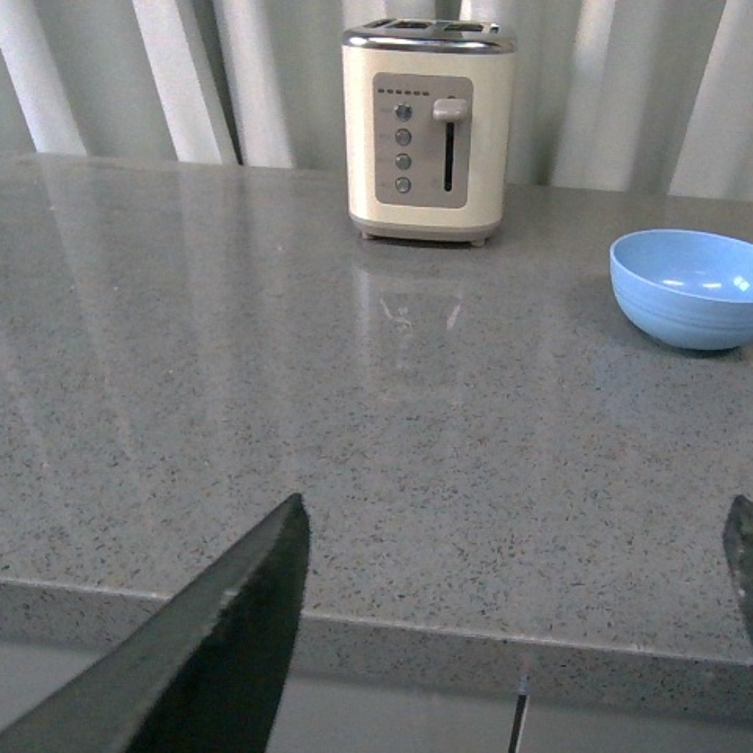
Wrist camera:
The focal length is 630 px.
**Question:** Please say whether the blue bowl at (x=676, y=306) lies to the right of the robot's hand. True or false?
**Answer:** true

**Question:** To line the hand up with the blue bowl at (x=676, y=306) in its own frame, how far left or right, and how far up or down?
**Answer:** 13.8 cm right / 8.9 cm down

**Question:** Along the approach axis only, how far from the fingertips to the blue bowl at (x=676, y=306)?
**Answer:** 30.1 cm

